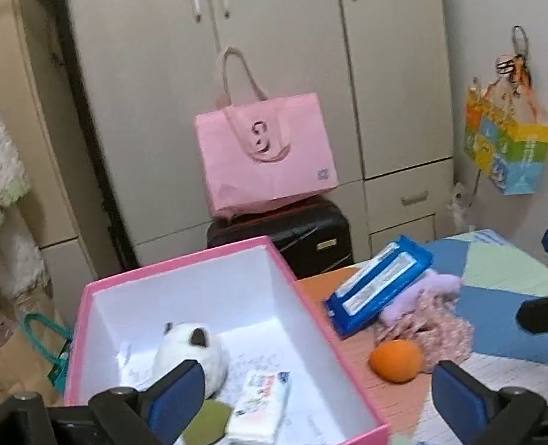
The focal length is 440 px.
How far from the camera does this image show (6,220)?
1088 millimetres

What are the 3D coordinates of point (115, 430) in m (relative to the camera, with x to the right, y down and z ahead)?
(-0.034, 0.043, 0.081)

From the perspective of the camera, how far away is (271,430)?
338 mm

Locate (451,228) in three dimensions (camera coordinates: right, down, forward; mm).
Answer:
(587, 11, 1384)

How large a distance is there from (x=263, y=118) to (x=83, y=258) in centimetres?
69.8

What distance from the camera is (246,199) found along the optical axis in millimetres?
1077

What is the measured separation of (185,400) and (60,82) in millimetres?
1379

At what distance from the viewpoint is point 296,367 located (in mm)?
431

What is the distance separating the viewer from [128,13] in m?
0.984

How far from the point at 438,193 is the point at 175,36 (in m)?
0.974

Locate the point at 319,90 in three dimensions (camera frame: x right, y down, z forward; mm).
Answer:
(122, -371, 1188)

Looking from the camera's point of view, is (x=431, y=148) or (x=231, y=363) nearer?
(x=231, y=363)

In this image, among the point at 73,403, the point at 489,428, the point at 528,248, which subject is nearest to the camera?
the point at 489,428

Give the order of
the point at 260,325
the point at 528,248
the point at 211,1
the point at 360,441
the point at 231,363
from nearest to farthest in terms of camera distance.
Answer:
the point at 360,441, the point at 231,363, the point at 260,325, the point at 211,1, the point at 528,248

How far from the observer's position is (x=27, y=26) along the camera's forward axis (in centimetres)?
104.2

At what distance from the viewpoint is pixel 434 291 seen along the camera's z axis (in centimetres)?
45.3

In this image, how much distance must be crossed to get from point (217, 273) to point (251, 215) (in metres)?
0.680

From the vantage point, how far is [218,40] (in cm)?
107.0

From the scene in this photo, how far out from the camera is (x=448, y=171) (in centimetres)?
140.6

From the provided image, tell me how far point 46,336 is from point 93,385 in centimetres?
86.9

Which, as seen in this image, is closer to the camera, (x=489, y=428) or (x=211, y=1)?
(x=489, y=428)

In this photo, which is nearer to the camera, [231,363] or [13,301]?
[231,363]

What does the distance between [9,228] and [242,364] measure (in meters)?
0.987
